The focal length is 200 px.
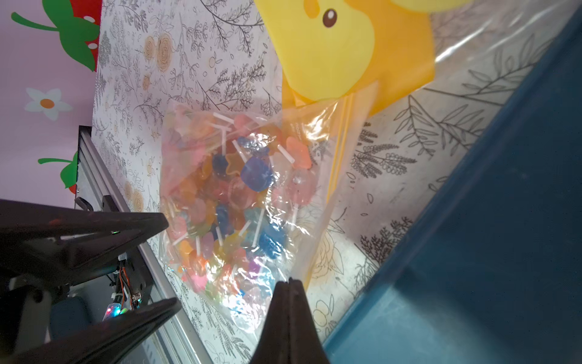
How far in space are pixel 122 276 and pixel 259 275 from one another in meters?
0.29

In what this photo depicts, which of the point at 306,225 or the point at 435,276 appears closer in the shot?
the point at 435,276

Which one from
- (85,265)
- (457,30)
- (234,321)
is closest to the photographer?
(457,30)

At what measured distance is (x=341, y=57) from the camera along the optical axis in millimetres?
102

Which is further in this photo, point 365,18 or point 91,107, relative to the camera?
point 91,107

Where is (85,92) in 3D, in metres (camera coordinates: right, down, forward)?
(-0.439, -0.173, 0.442)

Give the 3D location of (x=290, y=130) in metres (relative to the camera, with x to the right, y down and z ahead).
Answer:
(0.002, -0.027, 0.126)

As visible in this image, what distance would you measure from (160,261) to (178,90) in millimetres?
209

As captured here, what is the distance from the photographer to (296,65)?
4.40 inches

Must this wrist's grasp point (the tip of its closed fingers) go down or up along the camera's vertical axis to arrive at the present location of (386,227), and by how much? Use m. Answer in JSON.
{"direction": "up", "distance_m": 0.026}

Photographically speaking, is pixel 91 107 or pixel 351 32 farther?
pixel 91 107

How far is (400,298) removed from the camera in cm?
10.8

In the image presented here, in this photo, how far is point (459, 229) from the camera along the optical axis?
0.09 m

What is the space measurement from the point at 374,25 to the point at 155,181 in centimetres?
28.9

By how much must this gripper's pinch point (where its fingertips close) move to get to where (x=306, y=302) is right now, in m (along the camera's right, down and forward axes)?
(0.007, -0.006, -0.016)

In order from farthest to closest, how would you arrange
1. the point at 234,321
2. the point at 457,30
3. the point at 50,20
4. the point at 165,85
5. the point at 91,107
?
1. the point at 91,107
2. the point at 50,20
3. the point at 165,85
4. the point at 234,321
5. the point at 457,30

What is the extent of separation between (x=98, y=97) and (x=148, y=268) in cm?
32.6

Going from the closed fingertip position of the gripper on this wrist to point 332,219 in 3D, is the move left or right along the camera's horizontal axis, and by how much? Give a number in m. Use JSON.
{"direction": "right", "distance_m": 0.028}

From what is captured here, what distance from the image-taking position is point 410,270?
10.4cm

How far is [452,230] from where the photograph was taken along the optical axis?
9.3 centimetres

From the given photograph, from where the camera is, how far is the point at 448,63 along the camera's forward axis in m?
0.09

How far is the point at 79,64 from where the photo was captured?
41.4cm

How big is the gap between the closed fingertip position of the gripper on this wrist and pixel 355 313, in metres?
0.06

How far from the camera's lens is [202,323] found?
226 mm

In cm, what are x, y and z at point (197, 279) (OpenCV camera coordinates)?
(-8.2, 8.6, 18.5)

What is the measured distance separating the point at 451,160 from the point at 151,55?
1.078 ft

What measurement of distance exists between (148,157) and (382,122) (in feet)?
0.97
